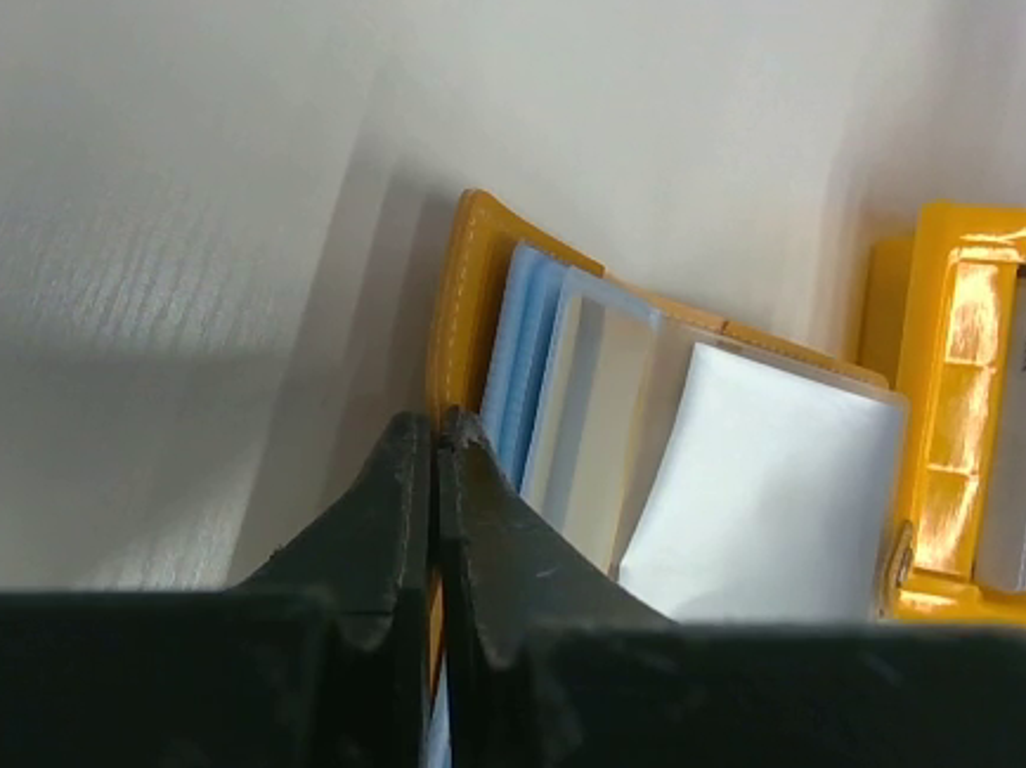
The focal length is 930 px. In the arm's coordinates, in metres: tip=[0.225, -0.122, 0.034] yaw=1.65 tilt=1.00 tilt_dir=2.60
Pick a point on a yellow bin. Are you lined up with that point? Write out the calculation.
Yellow bin: pixel (937, 306)
Spot straight below the gripper: (358, 415)
Offset right in the image ≈ 0.180 m
Offset up in the image ≈ 0.009 m
Image right, in the arm's axes = (cos(yaw), sin(yaw)) = (cos(1.65), sin(1.65)) = (-0.079, 0.997)
Image up, in the arm's axes = (-sin(yaw), cos(yaw)) = (-0.997, -0.079)
Move = offset right · image right + offset up · image up = 0.180 · (-0.079, 0.997) + 0.009 · (-0.997, -0.079) = (-0.023, 0.179) m
Goal = tip + move = (0.225, -0.122) + (-0.023, 0.179) = (0.202, 0.057) m
Length of the move = √((-0.023)² + 0.179²) = 0.180 m
Lined up (within 0.02 m)? 0.180 ≥ 0.02, so no
